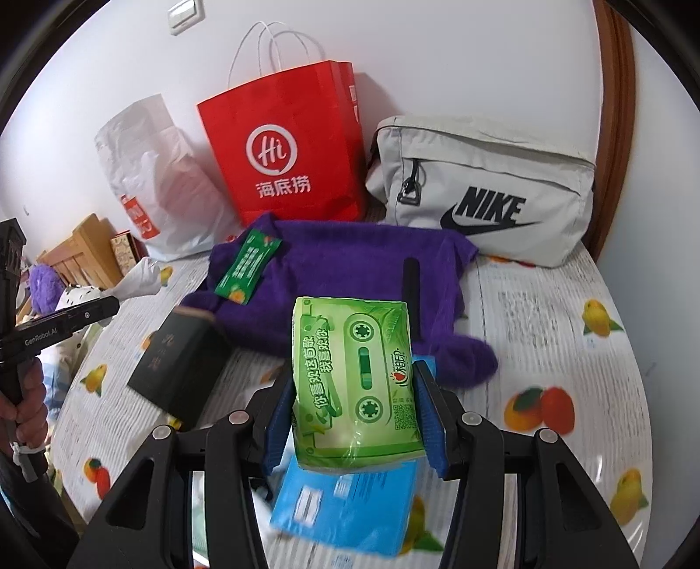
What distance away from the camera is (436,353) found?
0.744 ft

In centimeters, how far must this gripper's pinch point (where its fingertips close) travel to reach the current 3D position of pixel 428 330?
16.9

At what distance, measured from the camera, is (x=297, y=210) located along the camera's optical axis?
16.65 inches

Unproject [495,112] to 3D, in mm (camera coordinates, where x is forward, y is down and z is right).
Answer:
(341, -323, 242)

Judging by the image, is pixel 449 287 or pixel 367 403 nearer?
pixel 367 403

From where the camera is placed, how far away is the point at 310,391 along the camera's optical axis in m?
0.095

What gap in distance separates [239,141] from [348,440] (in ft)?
1.399

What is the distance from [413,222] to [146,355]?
15.05 inches

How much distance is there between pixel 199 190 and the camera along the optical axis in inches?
15.62

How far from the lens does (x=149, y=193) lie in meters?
0.325

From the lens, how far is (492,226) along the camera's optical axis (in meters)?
0.314

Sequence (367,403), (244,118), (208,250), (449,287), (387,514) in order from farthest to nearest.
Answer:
1. (208,250)
2. (244,118)
3. (449,287)
4. (387,514)
5. (367,403)

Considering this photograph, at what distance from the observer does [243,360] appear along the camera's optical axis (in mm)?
289

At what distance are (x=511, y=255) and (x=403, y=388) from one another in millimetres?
325

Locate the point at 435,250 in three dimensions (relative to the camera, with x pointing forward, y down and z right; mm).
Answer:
(345, -63, 107)

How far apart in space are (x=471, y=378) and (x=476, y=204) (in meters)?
0.216

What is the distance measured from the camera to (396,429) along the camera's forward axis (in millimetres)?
89

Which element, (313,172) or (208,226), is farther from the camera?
(208,226)

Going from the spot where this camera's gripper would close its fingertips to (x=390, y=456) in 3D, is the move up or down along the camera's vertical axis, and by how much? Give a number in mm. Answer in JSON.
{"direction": "down", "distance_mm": 20}

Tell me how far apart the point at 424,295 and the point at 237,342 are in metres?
0.229

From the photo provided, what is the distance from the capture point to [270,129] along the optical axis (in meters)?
0.322

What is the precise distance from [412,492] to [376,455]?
0.090m

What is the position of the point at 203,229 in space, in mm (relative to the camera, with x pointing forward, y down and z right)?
(425, -125, -278)

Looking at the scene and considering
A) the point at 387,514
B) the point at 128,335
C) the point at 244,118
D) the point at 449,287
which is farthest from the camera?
the point at 128,335

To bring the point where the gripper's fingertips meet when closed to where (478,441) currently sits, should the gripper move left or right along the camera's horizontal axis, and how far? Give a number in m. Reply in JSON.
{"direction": "right", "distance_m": 0.034}

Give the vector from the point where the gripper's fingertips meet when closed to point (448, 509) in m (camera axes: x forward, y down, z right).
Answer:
(0.030, 0.135, 0.074)
